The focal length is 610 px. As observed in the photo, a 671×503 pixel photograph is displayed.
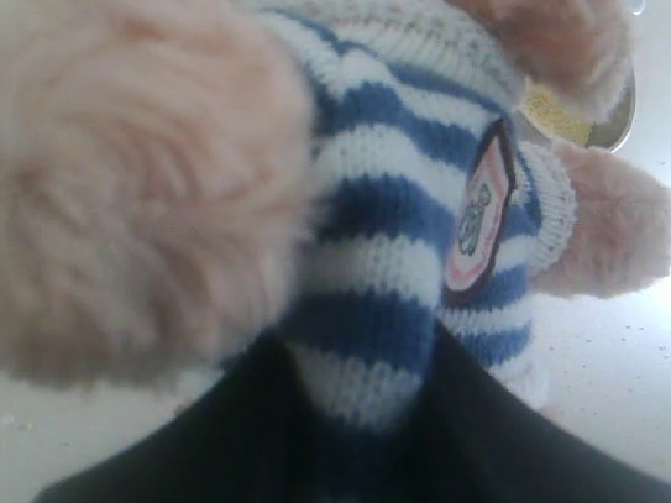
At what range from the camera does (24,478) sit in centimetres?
21.5

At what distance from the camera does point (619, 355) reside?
0.408 m

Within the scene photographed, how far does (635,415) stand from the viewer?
1.326 ft

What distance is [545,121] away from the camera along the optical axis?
1.115 feet

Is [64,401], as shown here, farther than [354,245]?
Yes

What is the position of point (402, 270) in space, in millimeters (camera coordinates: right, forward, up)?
(10, 88, -3)

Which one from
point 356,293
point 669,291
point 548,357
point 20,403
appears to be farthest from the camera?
point 669,291

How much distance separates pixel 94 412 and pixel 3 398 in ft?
0.099

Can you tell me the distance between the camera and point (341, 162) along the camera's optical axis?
9.1cm

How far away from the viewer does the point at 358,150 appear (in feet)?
0.300

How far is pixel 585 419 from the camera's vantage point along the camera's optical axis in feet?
1.242

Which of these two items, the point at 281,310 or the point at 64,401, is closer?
the point at 281,310

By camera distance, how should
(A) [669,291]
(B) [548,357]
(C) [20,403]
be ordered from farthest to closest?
1. (A) [669,291]
2. (B) [548,357]
3. (C) [20,403]

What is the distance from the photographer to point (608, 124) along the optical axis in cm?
36.1

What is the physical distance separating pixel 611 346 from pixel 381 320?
368mm

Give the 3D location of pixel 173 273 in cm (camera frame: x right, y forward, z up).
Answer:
(-2.4, 9.2, -0.3)

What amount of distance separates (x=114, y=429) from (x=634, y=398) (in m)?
0.331

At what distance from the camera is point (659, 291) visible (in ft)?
1.475

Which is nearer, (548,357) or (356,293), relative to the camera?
(356,293)

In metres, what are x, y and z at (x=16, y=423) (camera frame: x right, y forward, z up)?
(-0.108, 0.217, -0.058)

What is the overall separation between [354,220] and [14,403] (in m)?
0.179

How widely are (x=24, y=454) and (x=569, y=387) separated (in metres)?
0.296

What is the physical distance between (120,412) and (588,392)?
0.283m
